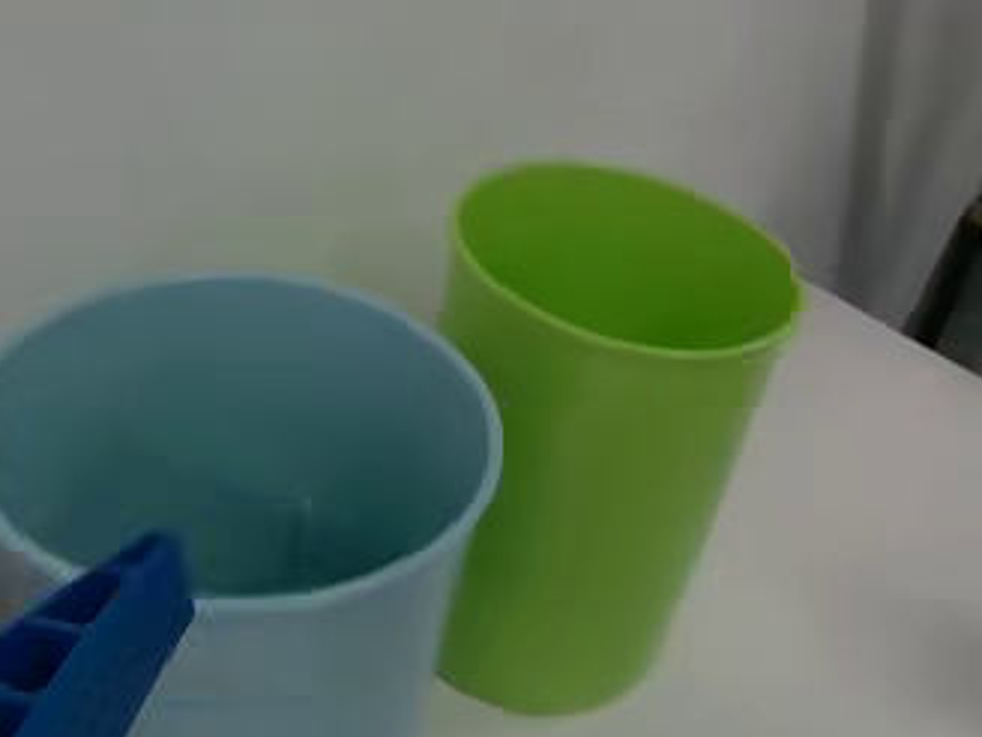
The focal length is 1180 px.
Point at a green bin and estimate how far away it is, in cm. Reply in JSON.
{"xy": [624, 358], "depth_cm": 46.3}
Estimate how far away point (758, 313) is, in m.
0.58
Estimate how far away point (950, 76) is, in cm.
130.4
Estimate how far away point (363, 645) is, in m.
0.34
